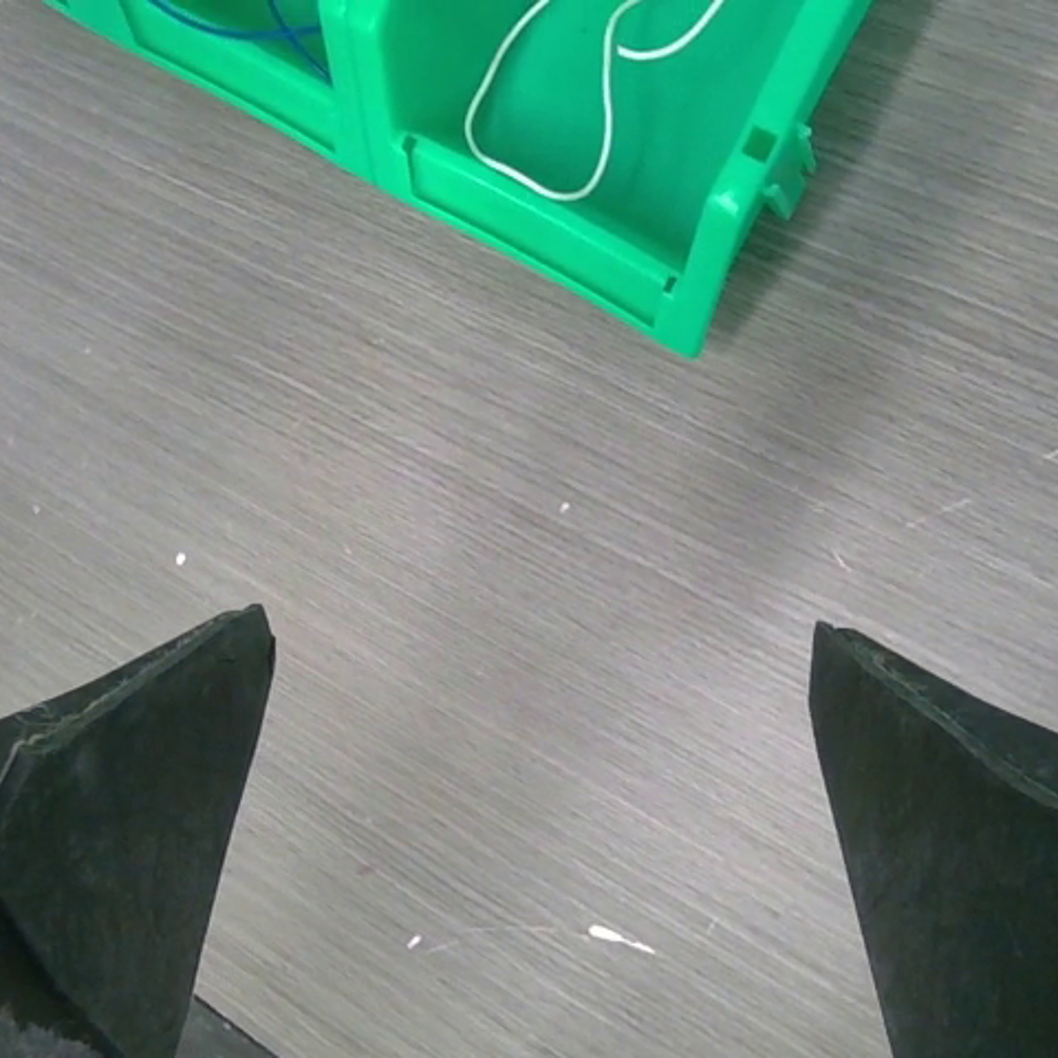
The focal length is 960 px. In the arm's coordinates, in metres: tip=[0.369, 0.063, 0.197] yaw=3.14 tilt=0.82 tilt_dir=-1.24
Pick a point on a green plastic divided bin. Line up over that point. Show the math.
Green plastic divided bin: at (739, 159)
Where the gripper would land: (725, 521)
Offset right in the image ≈ 0.015 m
Offset up in the image ≈ 0.097 m
Image right, in the arm's axes = (cos(yaw), sin(yaw)) = (cos(3.14), sin(3.14)) = (-1.000, 0.002)
Image up, in the arm's axes = (-sin(yaw), cos(yaw)) = (-0.002, -1.000)
Move = offset right · image right + offset up · image up = 0.015 · (-1.000, 0.002) + 0.097 · (-0.002, -1.000) = (-0.015, -0.097) m
Goal = tip + move = (0.369, 0.063) + (-0.015, -0.097) = (0.354, -0.034) m
Distance to move = √((-0.015)² + (-0.097)²) = 0.098 m
Lined up before moving (within 0.02 m)? 0.098 ≥ 0.02, so no
